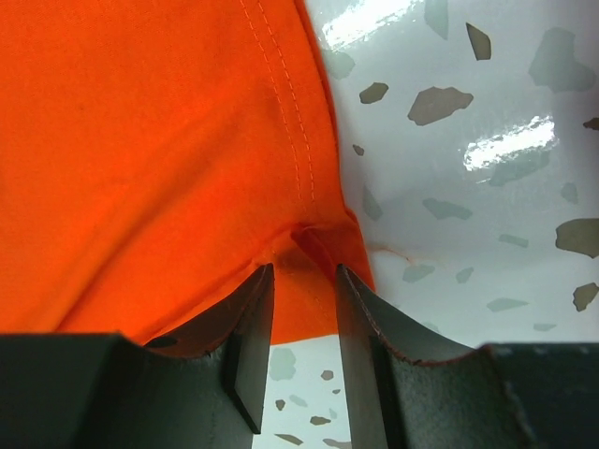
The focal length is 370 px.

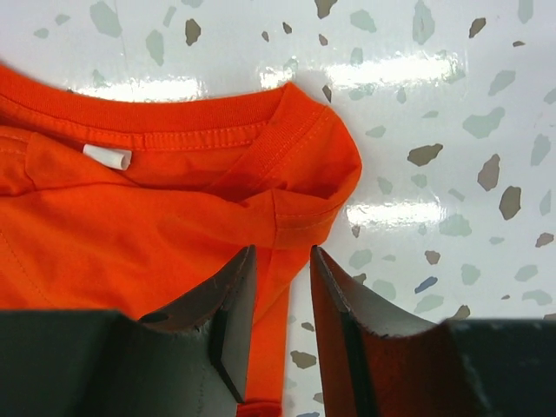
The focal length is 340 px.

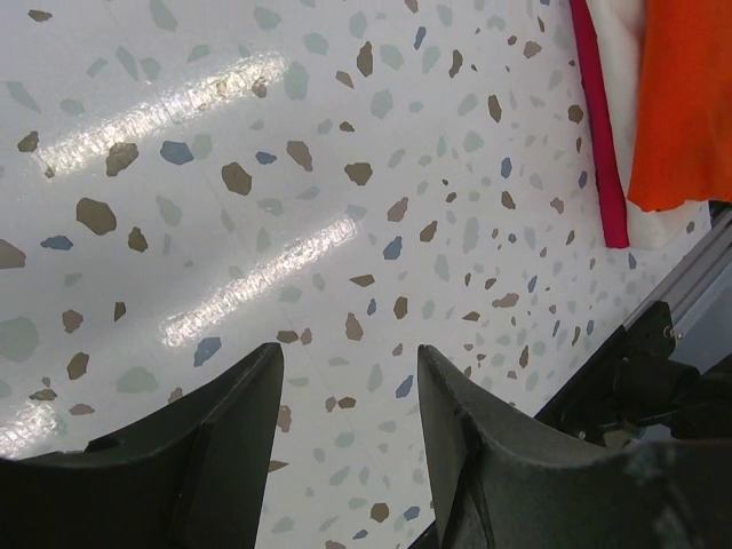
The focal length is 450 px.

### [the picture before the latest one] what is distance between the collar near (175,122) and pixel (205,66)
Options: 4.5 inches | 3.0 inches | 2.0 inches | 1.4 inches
1.4 inches

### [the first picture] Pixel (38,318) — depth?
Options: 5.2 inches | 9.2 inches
9.2 inches

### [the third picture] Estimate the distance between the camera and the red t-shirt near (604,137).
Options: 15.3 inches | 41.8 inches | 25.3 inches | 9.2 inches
15.3 inches

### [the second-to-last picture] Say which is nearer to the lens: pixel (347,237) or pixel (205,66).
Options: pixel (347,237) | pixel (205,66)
pixel (205,66)

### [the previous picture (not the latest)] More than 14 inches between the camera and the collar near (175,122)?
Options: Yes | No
No

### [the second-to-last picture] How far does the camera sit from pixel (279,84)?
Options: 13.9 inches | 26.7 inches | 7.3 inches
7.3 inches

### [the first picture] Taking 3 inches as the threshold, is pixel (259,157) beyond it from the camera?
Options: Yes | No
Yes

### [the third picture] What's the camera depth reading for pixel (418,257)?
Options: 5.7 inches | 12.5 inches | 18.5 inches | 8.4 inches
12.5 inches

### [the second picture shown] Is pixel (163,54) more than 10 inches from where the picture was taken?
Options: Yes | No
No

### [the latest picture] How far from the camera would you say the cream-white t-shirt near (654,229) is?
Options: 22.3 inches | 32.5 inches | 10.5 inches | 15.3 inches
15.3 inches

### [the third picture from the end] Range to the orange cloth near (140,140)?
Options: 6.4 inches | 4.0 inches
6.4 inches

